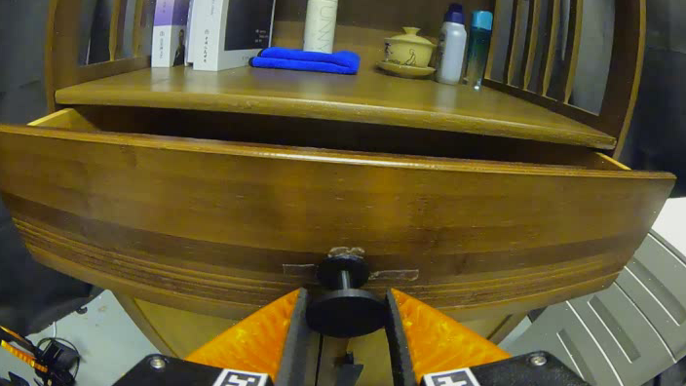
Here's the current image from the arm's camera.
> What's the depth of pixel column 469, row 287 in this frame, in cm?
18.2
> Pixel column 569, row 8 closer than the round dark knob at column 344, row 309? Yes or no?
No
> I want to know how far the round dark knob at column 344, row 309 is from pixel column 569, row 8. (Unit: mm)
450
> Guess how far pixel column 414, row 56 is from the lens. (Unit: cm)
39.8
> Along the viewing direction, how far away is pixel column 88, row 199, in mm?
150
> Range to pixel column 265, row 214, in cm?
15.4
